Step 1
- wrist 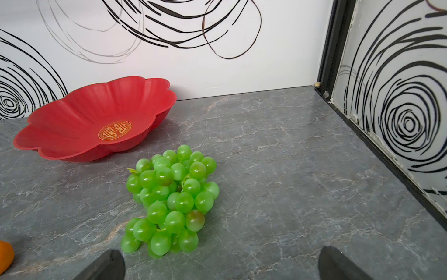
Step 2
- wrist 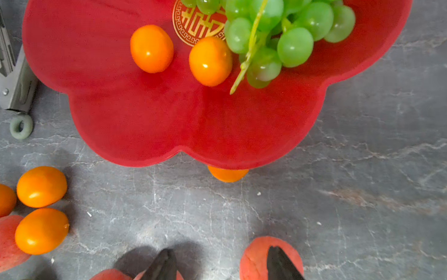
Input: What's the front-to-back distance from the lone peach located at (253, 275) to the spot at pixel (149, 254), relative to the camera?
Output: 1.9 inches.
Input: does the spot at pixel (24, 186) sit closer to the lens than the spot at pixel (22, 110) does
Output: Yes.
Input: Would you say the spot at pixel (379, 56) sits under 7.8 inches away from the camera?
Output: Yes.
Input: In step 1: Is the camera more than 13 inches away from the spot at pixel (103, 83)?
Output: Yes.
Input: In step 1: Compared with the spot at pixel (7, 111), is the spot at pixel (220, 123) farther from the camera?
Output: No.
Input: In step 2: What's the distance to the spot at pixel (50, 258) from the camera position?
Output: 7.2 inches.
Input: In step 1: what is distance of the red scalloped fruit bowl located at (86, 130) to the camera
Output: 15.4 inches.
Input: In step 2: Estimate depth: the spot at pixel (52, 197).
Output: 6.6 inches.
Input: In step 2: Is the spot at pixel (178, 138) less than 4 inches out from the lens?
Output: No.
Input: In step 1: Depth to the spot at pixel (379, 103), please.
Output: 14.0 inches.
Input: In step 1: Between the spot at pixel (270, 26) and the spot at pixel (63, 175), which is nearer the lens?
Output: The spot at pixel (63, 175).
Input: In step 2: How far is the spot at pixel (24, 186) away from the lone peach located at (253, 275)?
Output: 7.4 inches.
